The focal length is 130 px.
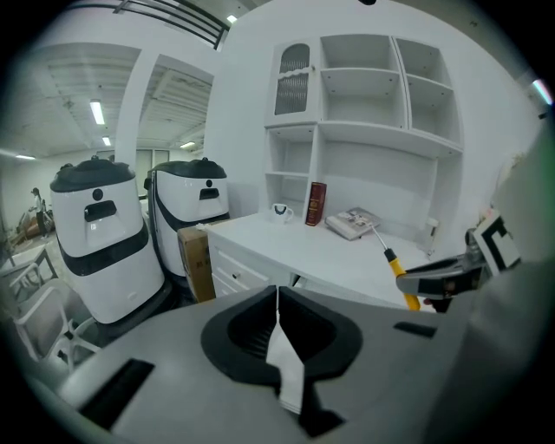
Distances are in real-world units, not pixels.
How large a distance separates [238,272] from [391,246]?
2.264ft

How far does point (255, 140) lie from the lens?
3.330ft

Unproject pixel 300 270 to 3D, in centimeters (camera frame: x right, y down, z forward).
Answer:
(5.9, 12.6, 32.3)

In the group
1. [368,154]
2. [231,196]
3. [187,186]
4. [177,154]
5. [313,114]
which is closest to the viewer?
[313,114]

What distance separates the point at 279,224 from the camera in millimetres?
646

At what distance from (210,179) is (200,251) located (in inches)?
21.14

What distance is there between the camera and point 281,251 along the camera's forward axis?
40.2 cm

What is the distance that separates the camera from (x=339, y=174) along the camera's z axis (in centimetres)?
75.3

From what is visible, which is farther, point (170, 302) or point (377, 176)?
point (170, 302)

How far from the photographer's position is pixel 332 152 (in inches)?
29.12

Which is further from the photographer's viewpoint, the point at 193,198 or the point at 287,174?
the point at 193,198

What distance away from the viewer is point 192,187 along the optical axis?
30.30 inches

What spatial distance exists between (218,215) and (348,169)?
3.314 ft

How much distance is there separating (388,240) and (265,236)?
632 mm

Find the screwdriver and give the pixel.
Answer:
(397, 268)

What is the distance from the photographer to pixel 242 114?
1024 millimetres

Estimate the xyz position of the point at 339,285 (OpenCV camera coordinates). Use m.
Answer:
(0.147, 0.153, 0.275)

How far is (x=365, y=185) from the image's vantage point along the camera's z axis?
0.687 m
